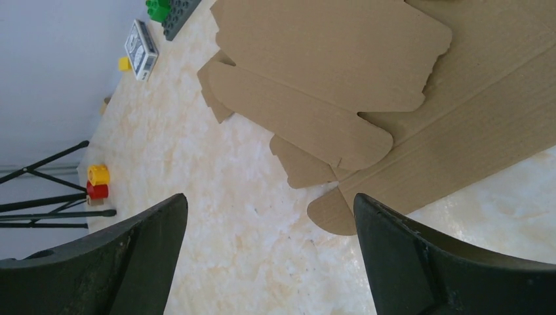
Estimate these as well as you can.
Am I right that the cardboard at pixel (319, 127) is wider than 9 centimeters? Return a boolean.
False
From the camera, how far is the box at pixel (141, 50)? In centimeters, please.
48.7 centimeters.
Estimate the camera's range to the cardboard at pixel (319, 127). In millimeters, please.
263 millimeters.
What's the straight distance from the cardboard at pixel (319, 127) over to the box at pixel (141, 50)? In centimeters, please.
38.8 centimeters.
